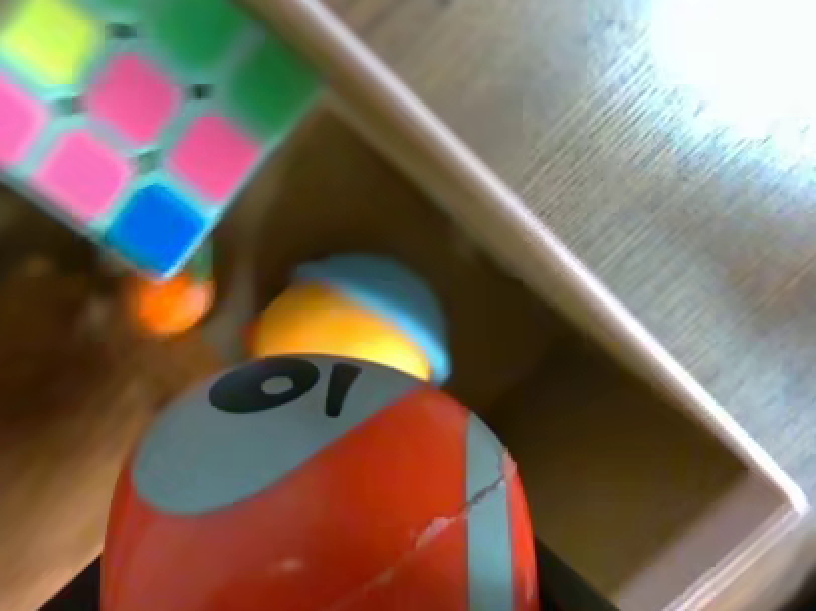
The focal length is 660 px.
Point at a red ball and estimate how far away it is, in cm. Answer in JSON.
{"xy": [318, 555], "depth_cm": 6.2}
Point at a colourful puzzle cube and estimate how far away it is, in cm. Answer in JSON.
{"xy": [131, 95], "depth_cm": 13.0}
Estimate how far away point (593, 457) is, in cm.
18.2
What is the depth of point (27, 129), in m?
0.131
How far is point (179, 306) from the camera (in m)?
0.159
